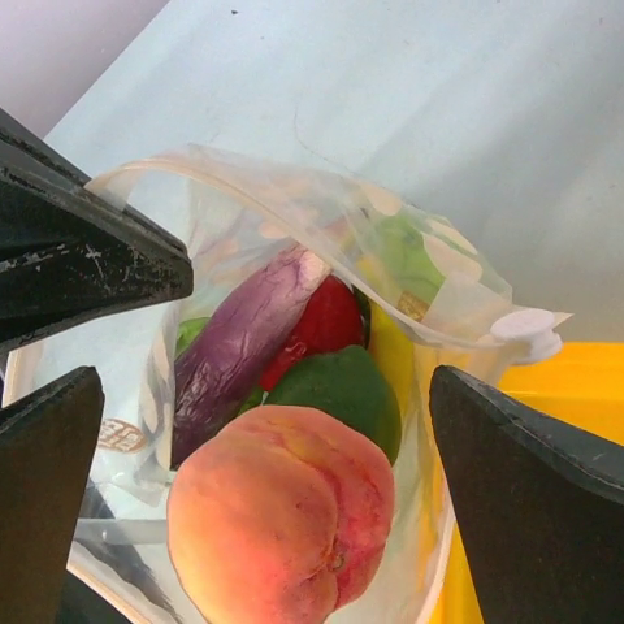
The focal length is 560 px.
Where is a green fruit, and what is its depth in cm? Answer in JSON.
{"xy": [333, 382], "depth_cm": 24.5}
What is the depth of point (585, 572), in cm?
7.7
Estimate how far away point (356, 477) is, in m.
0.183
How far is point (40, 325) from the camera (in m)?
0.147
